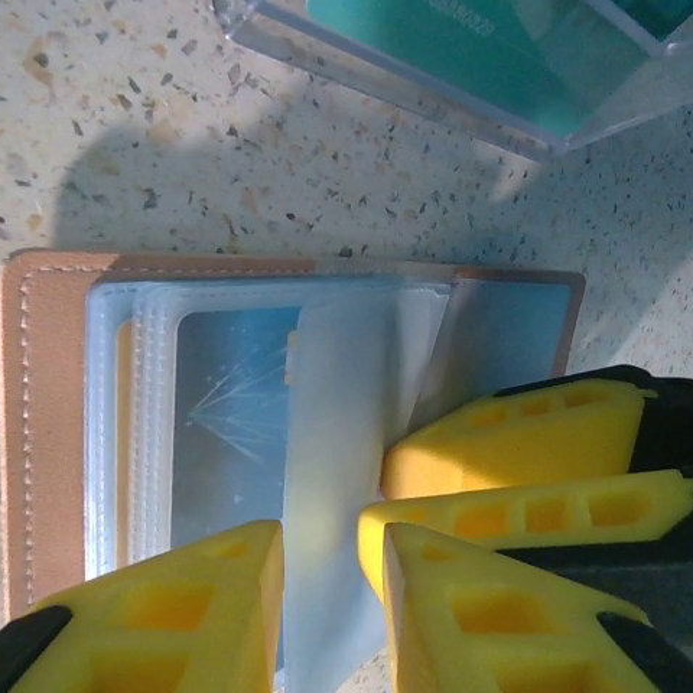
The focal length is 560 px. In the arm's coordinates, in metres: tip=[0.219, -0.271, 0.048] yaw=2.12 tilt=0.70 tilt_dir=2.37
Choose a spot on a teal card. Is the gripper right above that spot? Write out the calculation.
Teal card: pixel (545, 61)
Where the gripper would land: (249, 484)
Gap right in the picture ≈ 0.073 m
Gap up in the picture ≈ 0.082 m
Picture right, in the arm's axes = (cos(yaw), sin(yaw)) = (cos(2.12), sin(2.12)) = (-0.522, 0.853)
Picture up, in the arm's axes = (-sin(yaw), cos(yaw)) = (-0.853, -0.522)
Move = gap right * picture right + gap up * picture up = 0.073 * (-0.522, 0.853) + 0.082 * (-0.853, -0.522) = (-0.108, 0.019) m
New position = tip + move = (0.219, -0.271) + (-0.108, 0.019) = (0.111, -0.252) m
Length of the move = sqrt((-0.108)^2 + 0.019^2) = 0.110 m
Lined up (within 0.02 m)? 0.110 >= 0.02, so no
